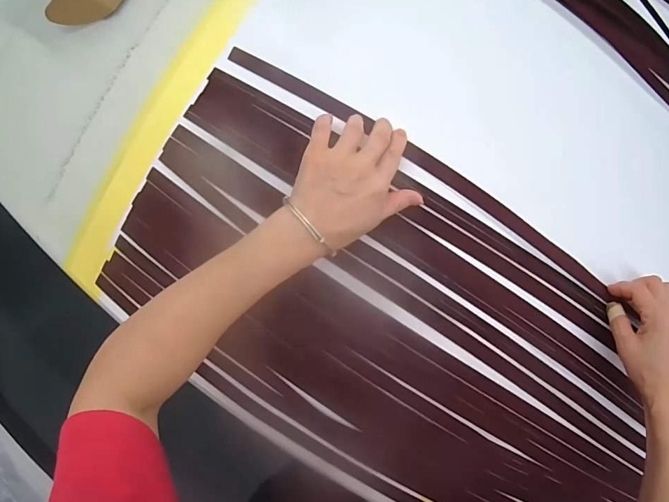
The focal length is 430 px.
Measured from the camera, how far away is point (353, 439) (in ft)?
1.351

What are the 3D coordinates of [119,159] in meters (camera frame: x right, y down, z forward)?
(-0.240, -0.102, 0.431)

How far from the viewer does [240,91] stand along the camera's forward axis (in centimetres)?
40.7

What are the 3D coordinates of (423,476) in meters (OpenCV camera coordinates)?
(0.096, 0.240, 0.407)

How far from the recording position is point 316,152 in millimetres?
351

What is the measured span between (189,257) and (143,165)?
11.4 centimetres

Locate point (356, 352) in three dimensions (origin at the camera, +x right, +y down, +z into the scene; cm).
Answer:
(2.2, 9.8, 41.1)

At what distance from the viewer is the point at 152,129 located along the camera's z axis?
424 mm

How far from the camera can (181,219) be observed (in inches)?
16.88

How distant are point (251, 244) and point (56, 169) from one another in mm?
311

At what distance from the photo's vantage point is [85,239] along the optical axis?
441mm

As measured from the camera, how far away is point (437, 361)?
39.9 cm

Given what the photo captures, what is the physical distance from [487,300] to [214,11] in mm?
416

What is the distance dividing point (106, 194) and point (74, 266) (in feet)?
0.323

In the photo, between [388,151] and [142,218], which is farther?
[142,218]

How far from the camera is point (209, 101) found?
1.352ft

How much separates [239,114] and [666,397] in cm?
49.7

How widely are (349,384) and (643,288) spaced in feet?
0.997

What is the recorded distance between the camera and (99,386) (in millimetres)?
267
